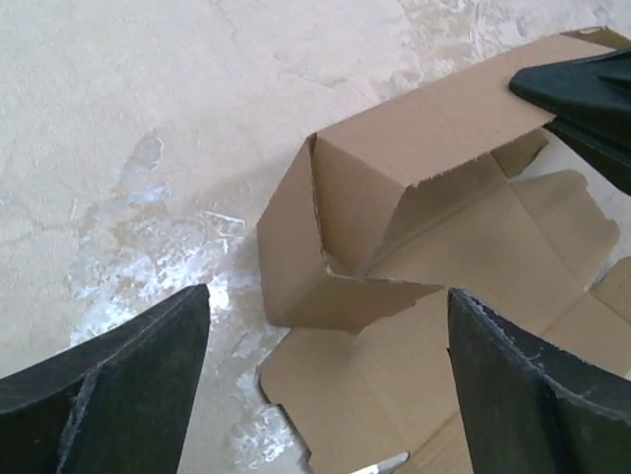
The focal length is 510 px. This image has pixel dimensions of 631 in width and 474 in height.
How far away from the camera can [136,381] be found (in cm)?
10.1

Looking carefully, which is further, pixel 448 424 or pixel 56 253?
pixel 448 424

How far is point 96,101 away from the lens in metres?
0.27

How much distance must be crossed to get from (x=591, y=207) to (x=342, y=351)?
22.9 cm

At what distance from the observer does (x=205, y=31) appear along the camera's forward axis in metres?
0.31

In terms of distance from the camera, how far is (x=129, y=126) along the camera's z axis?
0.27 meters

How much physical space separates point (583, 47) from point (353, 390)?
22.2 cm

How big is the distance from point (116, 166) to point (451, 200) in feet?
0.65

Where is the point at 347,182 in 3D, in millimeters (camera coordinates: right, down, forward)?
(12, -20, 188)

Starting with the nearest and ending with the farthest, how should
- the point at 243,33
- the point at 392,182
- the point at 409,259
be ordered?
the point at 392,182 → the point at 409,259 → the point at 243,33

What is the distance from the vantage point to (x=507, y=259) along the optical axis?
31.9 cm

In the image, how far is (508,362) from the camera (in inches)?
3.58

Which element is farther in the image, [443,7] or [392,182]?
[443,7]

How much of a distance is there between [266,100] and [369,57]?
0.09 m

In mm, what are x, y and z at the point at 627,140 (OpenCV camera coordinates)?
(130, -40, 199)

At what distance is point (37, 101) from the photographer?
260mm

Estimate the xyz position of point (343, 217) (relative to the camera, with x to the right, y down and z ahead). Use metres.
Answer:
(0.011, -0.007, 0.192)

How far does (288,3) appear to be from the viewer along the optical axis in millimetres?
340

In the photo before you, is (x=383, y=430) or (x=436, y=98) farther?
(x=383, y=430)

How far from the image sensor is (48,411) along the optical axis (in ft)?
0.24

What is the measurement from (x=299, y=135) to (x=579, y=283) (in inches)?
8.29

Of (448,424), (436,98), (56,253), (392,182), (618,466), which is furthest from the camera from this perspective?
(448,424)

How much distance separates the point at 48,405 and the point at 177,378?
0.169ft
